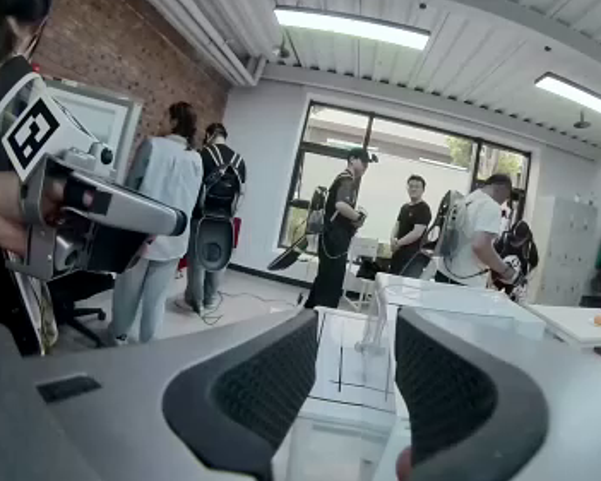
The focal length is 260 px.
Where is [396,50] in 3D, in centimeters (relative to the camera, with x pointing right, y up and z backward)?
(92.6, 195.2, -206.8)

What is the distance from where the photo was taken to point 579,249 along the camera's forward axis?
2373 millimetres

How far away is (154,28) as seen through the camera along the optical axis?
1817 mm

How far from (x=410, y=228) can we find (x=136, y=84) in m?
2.98

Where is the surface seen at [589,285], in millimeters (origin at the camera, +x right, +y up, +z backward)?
(4308, -986, -2515)

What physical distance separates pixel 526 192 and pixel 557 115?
1.33 meters

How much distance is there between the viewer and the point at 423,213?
7.847 ft

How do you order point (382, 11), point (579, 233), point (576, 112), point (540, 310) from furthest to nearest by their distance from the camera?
point (579, 233) > point (576, 112) > point (382, 11) > point (540, 310)

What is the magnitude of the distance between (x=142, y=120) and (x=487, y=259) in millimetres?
3088

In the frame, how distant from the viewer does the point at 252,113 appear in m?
3.46

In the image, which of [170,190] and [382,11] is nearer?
[170,190]

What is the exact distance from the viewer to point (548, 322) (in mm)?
1229

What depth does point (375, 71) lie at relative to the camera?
2638 mm

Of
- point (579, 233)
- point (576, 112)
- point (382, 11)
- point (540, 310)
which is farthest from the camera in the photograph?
point (579, 233)

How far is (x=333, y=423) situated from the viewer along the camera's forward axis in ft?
1.90

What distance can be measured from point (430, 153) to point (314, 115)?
1844 millimetres

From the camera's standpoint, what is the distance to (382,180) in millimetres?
3501

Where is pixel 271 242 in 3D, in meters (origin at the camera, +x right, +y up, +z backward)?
(-0.408, -0.027, -3.718)

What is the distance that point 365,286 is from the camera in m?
3.04

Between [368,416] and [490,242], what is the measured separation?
1.25 metres

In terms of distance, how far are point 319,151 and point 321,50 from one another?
1429mm

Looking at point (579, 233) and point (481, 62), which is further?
point (579, 233)

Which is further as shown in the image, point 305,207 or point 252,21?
point 305,207
